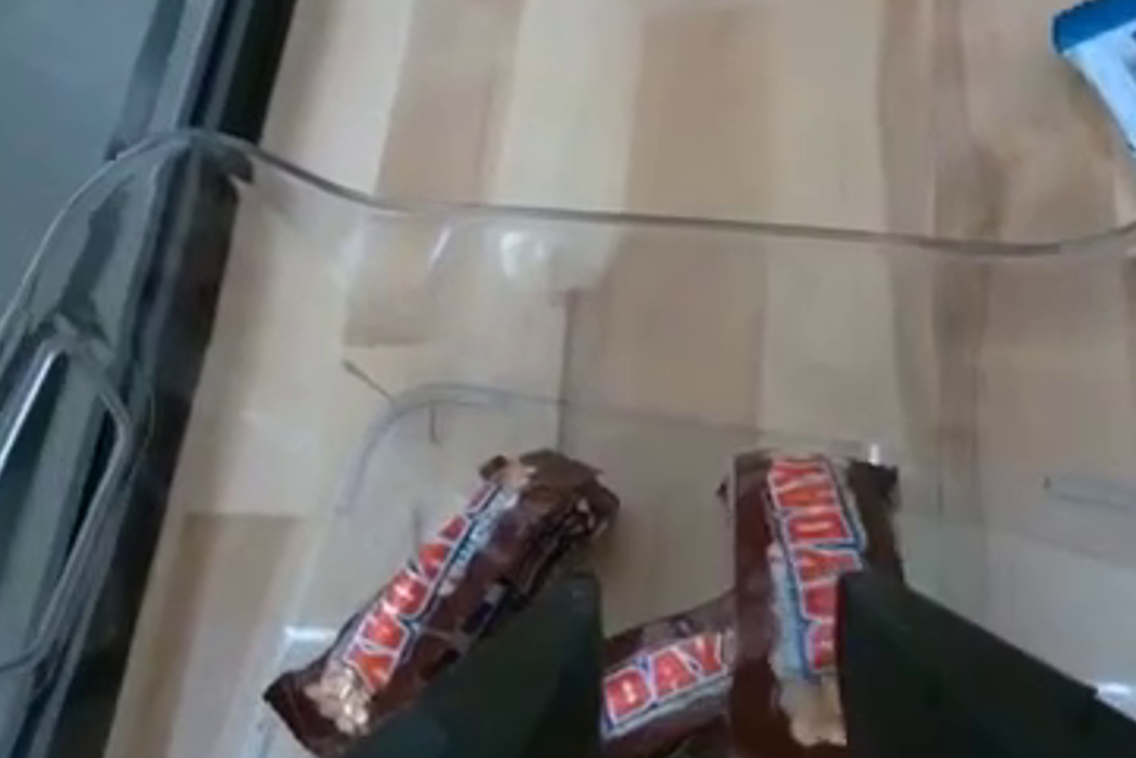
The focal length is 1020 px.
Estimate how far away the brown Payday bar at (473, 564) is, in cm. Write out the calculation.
Physical size ≈ 9.3 cm
Edges: (297, 733), (579, 463)
Size in the image = √((579 − 297)² + (733 − 463)²) = 390 px
Distance = focal length × physical size ÷ size in the image = 1020 × 9.3 ÷ 390 = 24.3 cm
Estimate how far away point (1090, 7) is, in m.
0.263
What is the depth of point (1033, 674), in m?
0.080
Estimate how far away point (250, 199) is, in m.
0.350
